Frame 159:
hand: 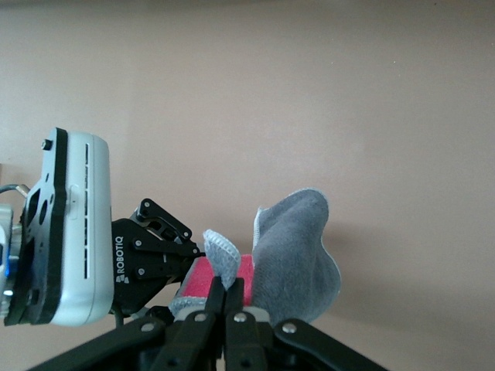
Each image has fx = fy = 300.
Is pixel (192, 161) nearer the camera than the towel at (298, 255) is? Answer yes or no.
No
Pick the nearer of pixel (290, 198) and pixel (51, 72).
Pixel (290, 198)
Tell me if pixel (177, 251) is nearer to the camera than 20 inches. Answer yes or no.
Yes
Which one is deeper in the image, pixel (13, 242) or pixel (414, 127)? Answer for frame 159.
Pixel (414, 127)
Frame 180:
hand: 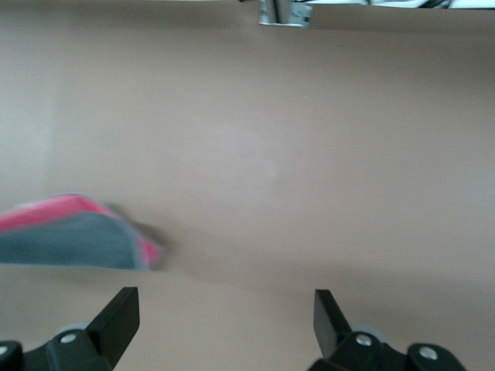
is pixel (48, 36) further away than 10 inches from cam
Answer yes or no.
Yes
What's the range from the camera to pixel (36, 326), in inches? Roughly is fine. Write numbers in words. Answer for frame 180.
Twenty-three inches
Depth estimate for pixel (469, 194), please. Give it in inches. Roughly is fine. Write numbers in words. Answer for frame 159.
Seventeen inches
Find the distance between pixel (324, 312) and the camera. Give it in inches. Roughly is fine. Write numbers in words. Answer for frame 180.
Five inches
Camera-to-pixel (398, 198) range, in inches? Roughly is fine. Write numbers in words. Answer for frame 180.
Eighteen inches
